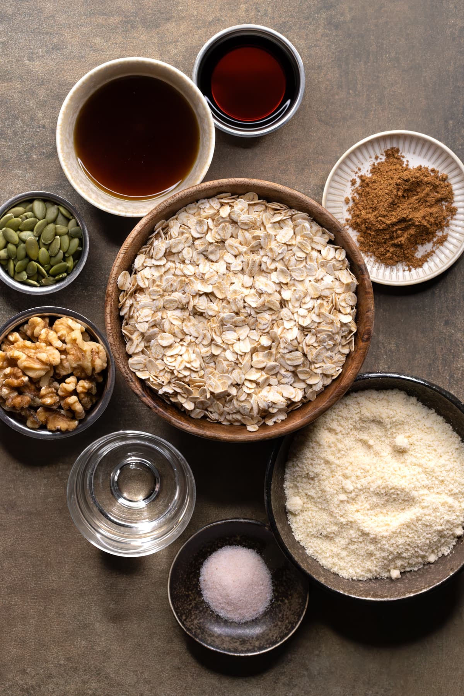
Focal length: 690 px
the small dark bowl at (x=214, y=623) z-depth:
54.6 centimetres
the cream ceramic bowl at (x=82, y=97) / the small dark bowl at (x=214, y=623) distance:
41.9 centimetres
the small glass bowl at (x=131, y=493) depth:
55.0 centimetres
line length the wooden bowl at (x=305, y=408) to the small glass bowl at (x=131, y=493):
16.3 centimetres
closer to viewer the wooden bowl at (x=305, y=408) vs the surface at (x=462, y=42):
the wooden bowl at (x=305, y=408)
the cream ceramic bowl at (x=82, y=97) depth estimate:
51.9 centimetres
